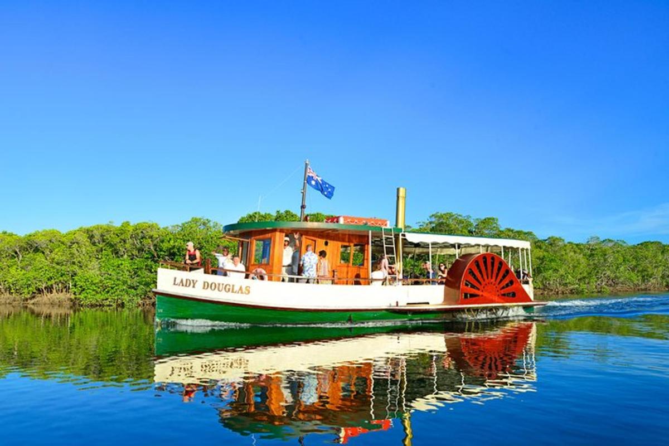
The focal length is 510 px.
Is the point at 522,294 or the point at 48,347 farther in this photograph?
the point at 522,294

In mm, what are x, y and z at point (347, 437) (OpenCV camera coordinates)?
(150, 2452, 5785)

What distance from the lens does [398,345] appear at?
41.7 ft

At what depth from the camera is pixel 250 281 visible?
15.0 meters

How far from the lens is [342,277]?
17.3 m

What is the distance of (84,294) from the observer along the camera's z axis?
36.4 metres

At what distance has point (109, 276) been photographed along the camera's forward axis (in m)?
36.8

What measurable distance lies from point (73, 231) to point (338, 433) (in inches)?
1801

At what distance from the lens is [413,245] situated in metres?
20.8

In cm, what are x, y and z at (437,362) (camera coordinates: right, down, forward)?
(213, 287, 1044)

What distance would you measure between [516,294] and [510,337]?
5.51m

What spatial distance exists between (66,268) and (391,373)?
3664 cm

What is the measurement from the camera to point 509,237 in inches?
1982

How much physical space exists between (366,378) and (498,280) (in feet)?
39.4

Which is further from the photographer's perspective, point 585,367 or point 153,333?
point 153,333

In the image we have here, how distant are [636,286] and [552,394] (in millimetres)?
62551

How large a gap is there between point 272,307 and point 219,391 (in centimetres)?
718

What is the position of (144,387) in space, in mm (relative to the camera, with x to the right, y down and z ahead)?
(-3074, 2667, 8188)

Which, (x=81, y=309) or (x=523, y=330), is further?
(x=81, y=309)

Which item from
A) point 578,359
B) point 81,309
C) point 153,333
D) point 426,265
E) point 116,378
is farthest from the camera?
point 81,309

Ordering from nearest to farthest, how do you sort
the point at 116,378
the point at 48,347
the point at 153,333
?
the point at 116,378 < the point at 48,347 < the point at 153,333

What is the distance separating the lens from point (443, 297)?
18.6 m

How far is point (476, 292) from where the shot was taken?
18641mm
